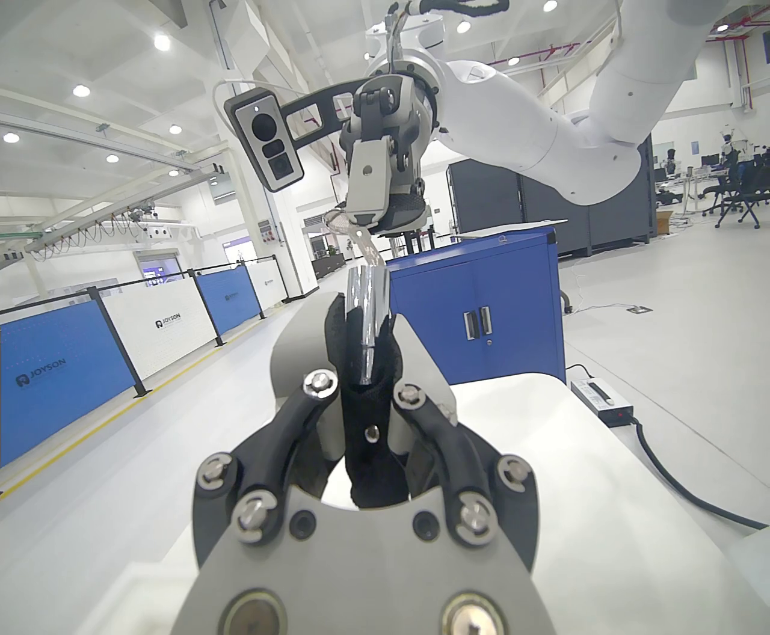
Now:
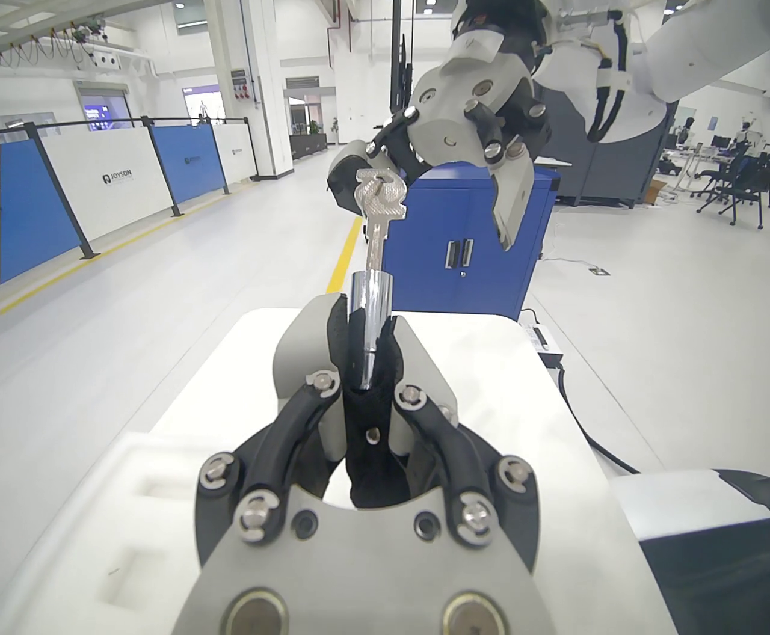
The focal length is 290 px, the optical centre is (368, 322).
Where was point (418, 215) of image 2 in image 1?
[426, 294]
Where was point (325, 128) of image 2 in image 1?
[341, 249]
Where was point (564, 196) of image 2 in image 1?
[574, 250]
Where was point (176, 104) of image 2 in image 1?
[218, 256]
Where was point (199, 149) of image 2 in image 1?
[236, 286]
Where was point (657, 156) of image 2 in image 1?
[651, 191]
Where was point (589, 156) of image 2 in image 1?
[585, 210]
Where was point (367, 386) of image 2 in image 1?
moved
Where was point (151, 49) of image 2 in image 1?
[194, 218]
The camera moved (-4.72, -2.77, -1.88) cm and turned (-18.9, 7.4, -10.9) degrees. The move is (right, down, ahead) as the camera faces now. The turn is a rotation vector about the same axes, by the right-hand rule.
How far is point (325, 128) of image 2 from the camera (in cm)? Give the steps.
Match in image 1: (341, 249)
Lens distortion: small
Without the rotation = (341, 249) rotated by (18.9, -7.4, 10.9) degrees = (322, 122)
Disparity in y = 122 - 128 = -6 px, too small to triangulate
Depth ≈ 655.6 cm
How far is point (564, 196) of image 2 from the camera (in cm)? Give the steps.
Match in image 1: (574, 250)
Lens distortion: too large to triangulate
Depth ≈ 369.3 cm
